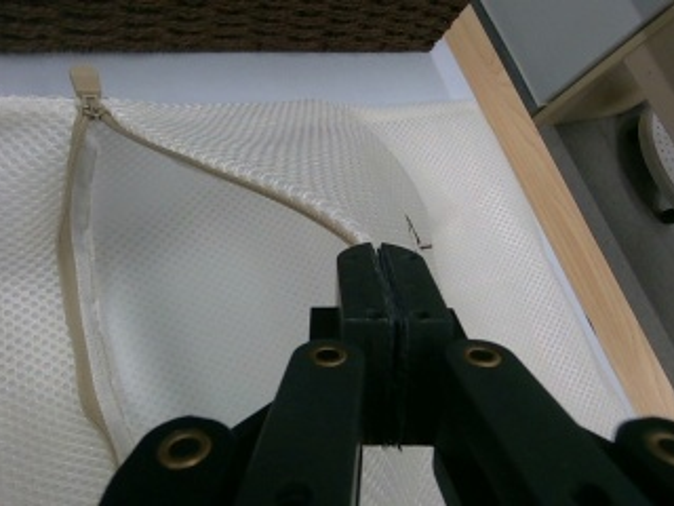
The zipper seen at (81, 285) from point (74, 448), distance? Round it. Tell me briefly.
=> Measured point to point, the zipper seen at (81, 285) and point (74, 448) are 7cm apart.
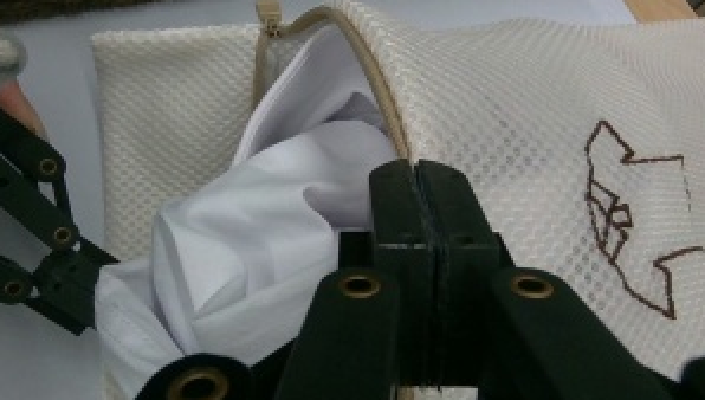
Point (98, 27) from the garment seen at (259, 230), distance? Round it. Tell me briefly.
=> Measured point to point, point (98, 27) and the garment seen at (259, 230) are 19cm apart.
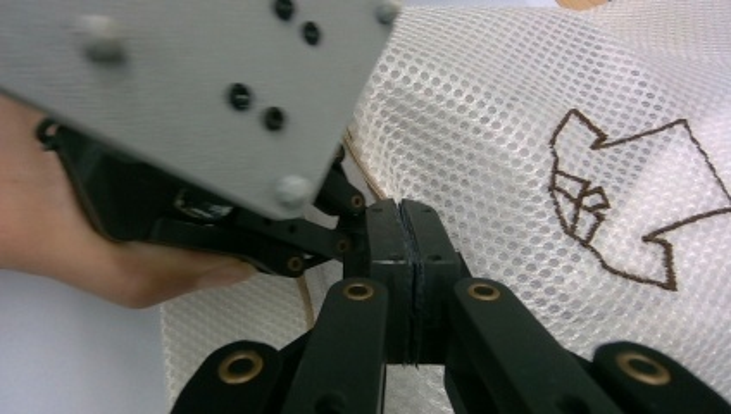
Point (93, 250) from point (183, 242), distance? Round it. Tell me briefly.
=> Measured point to point, point (93, 250) and point (183, 242) are 4cm apart.
